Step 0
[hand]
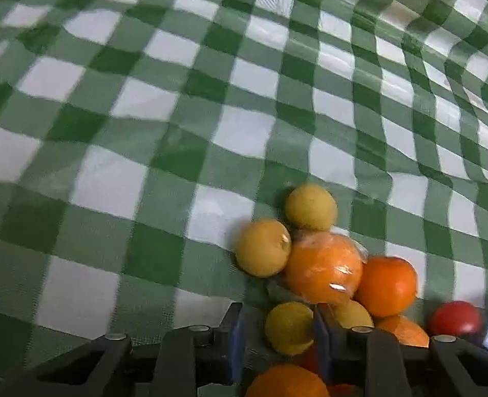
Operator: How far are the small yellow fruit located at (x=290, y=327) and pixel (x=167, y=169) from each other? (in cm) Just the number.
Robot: 10.1
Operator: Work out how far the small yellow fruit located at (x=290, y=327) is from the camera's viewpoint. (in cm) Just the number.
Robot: 15.1
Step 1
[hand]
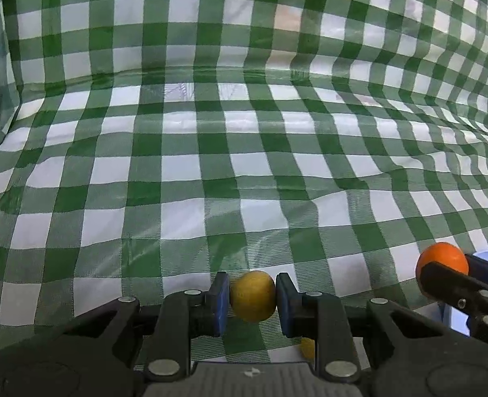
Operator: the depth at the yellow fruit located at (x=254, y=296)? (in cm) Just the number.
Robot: 12.8
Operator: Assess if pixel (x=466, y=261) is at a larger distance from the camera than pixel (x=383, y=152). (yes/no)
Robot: no
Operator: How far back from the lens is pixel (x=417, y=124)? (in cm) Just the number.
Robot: 34.9
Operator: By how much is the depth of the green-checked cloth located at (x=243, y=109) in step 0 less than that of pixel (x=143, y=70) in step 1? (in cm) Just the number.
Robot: 8.0
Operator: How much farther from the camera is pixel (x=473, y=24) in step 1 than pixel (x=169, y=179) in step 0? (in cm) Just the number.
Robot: 12.6
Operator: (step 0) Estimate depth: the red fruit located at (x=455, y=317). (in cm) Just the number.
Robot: 19.5
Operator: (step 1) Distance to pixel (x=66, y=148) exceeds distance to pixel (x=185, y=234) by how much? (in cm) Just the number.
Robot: 3.2
